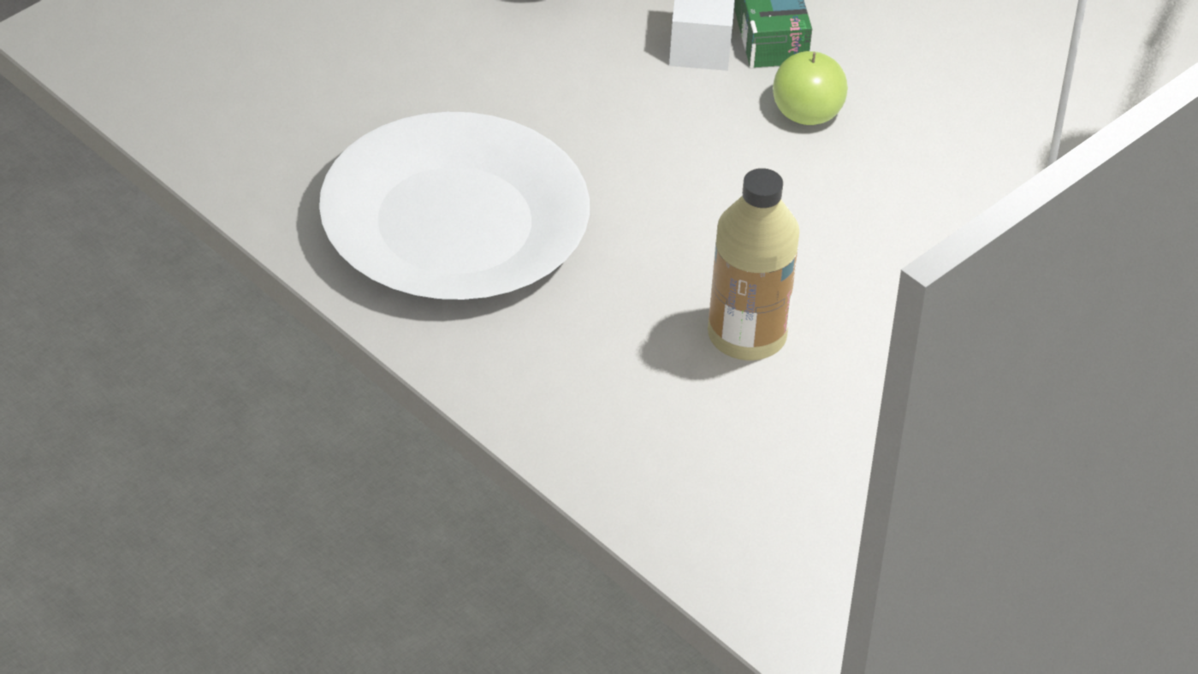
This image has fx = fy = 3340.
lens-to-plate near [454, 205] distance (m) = 2.68
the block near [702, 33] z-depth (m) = 2.79
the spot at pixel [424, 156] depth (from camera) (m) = 2.71
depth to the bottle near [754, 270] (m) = 2.51
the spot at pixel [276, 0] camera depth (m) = 2.85
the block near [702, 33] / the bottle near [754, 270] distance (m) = 0.34
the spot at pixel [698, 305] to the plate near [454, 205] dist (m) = 0.22
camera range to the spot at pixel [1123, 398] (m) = 2.30
